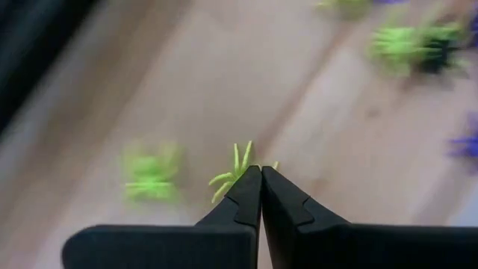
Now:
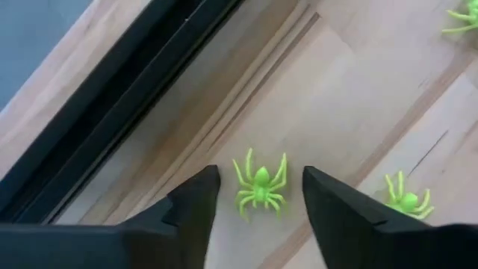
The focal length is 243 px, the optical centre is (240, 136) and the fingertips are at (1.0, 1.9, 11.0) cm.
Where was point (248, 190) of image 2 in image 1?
[136, 181]
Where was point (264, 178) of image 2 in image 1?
[152, 167]
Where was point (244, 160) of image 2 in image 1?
[131, 152]
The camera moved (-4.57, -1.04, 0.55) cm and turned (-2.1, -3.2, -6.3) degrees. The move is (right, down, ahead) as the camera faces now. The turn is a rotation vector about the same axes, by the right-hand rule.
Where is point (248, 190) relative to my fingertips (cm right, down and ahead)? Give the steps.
Match in image 1: (136, 181)
Lens distortion: small
Without the rotation = (136, 181) rotated by (2.1, 3.2, 6.3) degrees = (148, 160)
Parallax in x = 148 - 248 = -100 px
Pixels from centre = 148 - 240 = -92 px
Depth = (focal length * move right - pixels from centre * move ahead) / parallax = (243 * (-4.57) - (-92) * 0.55) / (-100) = (-1110.51 - (-50.6)) / (-100) = -1059.91 / (-100) = 10.6 cm
Right of the camera = (x - centre x) * depth / focal length = (248 - 240) * 10.6 / 243 = 0.3 cm
Down from the camera = (y - centre y) * depth / focal length = (190 - 136) * 10.6 / 243 = 2.4 cm
Offset = (right, down, depth) - fingertips = (0.3, 2.4, 10.6) - (1.0, 1.9, 11.0) = (-0.7, 0.5, -0.4) cm
Between the fingers? yes
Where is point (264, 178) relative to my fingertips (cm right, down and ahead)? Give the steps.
Match in image 1: (152, 167)
Lens distortion: small
Without the rotation = (152, 167) rotated by (2.1, 3.2, 6.3) degrees = (165, 149)
Parallax in x = 165 - 264 = -99 px
Pixels from centre = 165 - 240 = -75 px
Depth = (focal length * move right - pixels from centre * move ahead) / parallax = (243 * (-4.57) - (-75) * 0.55) / (-99) = (-1110.51 - (-41.25)) / (-99) = -1069.26 / (-99) = 10.8 cm
Right of the camera = (x - centre x) * depth / focal length = (264 - 240) * 10.8 / 243 = 1.1 cm
Down from the camera = (y - centre y) * depth / focal length = (178 - 136) * 10.8 / 243 = 1.9 cm
Offset = (right, down, depth) - fingertips = (1.1, 1.9, 10.8) - (1.0, 1.9, 11.0) = (0.1, 0.0, -0.2) cm
Between the fingers? yes
